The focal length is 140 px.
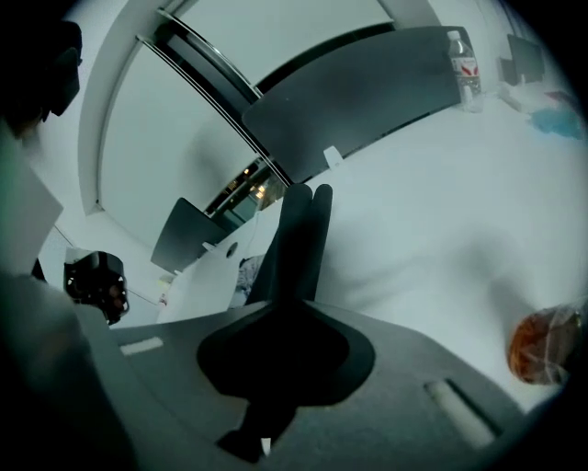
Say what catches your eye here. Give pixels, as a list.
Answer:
- white desk (441,212)
- grey divider screen (367,83)
- orange packet (543,345)
- water bottle (462,69)

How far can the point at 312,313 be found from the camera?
0.270 ft
